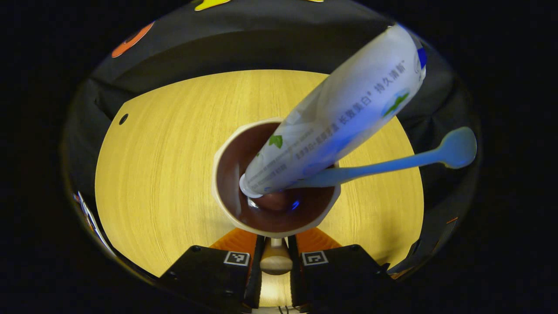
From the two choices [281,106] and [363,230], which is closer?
[363,230]

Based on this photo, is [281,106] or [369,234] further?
[281,106]

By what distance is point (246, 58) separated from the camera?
41.2 cm

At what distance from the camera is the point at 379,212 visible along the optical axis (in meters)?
0.308

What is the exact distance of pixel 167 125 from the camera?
0.364 metres

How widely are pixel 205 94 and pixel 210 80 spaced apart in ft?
0.377

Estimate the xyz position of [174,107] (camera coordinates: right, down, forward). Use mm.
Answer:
(-396, -232, 392)

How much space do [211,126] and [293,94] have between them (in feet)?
0.991

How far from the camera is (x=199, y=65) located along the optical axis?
0.406m

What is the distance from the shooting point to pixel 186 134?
0.356 metres

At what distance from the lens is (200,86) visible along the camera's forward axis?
44.0 cm

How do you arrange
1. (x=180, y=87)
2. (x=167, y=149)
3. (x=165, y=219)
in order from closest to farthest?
(x=165, y=219) < (x=167, y=149) < (x=180, y=87)

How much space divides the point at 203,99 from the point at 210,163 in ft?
0.950

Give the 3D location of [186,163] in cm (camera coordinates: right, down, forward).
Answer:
(-24.7, 0.9, 32.4)

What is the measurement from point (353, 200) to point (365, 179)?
0.085 metres

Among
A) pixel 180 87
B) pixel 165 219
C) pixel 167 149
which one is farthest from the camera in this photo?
pixel 180 87

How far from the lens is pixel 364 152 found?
38.1cm

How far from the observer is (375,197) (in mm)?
326

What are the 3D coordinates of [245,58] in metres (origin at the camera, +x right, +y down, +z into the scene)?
(-0.128, -0.469, 0.410)

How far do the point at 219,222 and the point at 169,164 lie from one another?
0.778 feet

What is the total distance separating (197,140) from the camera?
1.153ft

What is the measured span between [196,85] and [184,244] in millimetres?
658

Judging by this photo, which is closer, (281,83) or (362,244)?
(362,244)
